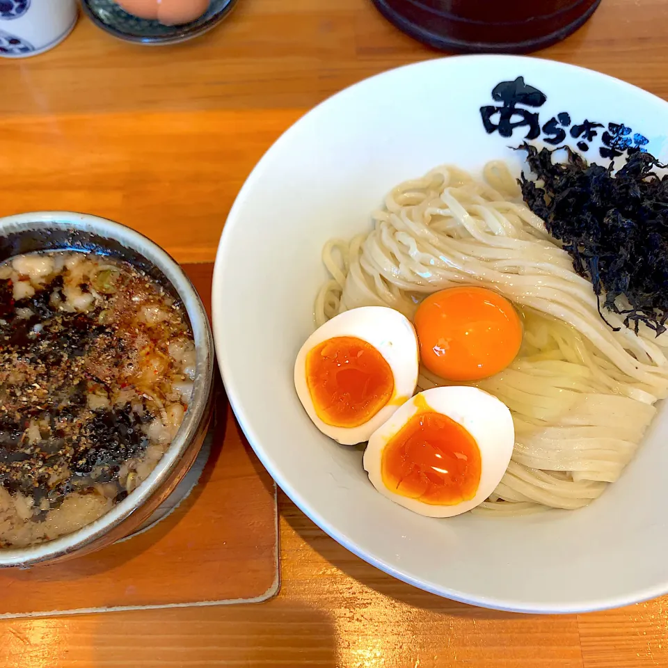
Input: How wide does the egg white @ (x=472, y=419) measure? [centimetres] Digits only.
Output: 4.4
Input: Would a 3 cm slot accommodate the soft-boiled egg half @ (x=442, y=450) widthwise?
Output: No.
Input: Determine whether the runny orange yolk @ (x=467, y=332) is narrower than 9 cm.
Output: Yes.
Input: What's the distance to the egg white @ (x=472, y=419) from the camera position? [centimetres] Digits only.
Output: 26.8
